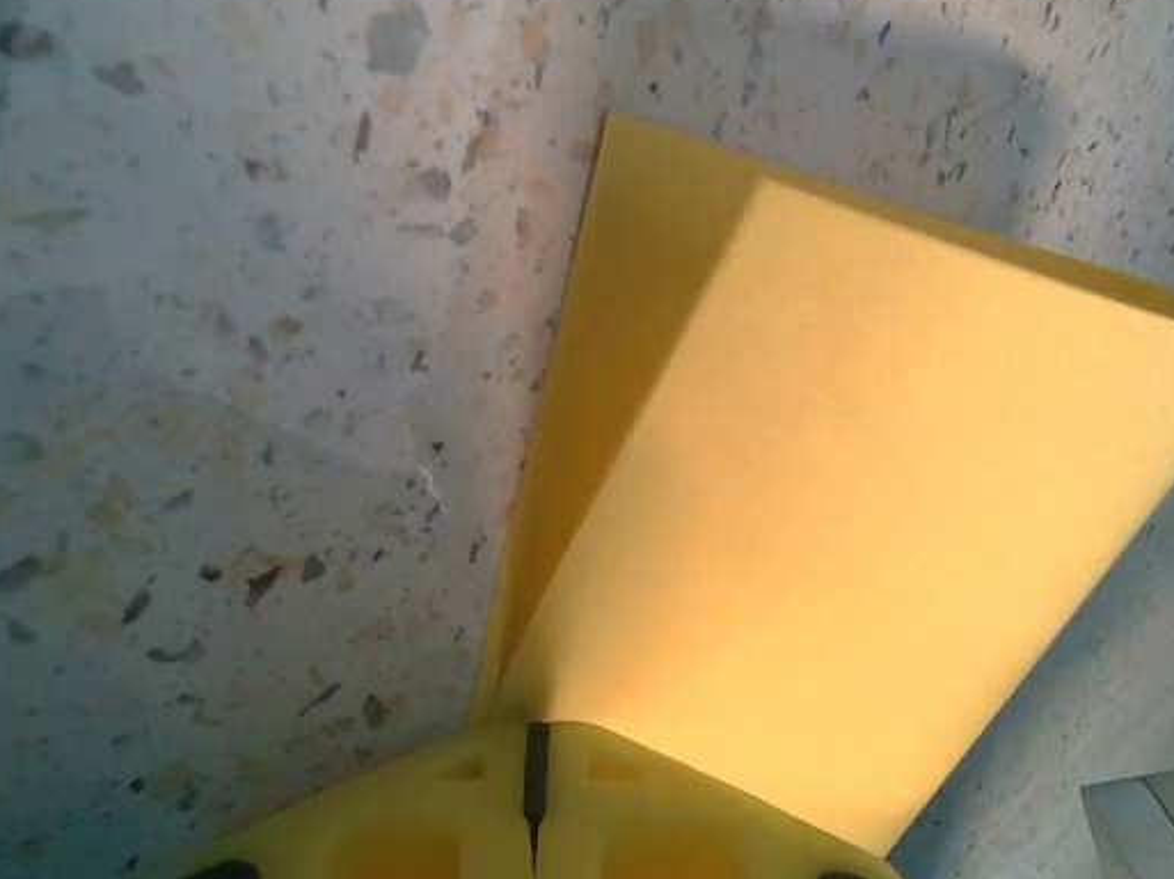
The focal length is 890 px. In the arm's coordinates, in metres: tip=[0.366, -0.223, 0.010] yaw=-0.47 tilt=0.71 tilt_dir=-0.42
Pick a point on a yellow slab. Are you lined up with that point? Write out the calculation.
Yellow slab: pixel (857, 436)
Spot straight below the gripper: (522, 755)
Error right in the image ≈ 0.024 m
Error up in the image ≈ 0.037 m
Image right, in the arm's axes = (cos(yaw), sin(yaw)) = (cos(-0.47), sin(-0.47)) = (0.892, -0.453)
Image up, in the arm's axes = (-sin(yaw), cos(yaw)) = (0.453, 0.892)
Move = error right · image right + error up · image up = 0.024 · (0.892, -0.453) + 0.037 · (0.453, 0.892) = (0.038, 0.022) m
Goal = tip + move = (0.366, -0.223) + (0.038, 0.022) = (0.404, -0.201) m
Length of the move = √(0.038² + 0.022²) = 0.044 m
Lined up (within 0.02 m)? 0.044 ≥ 0.02, so no
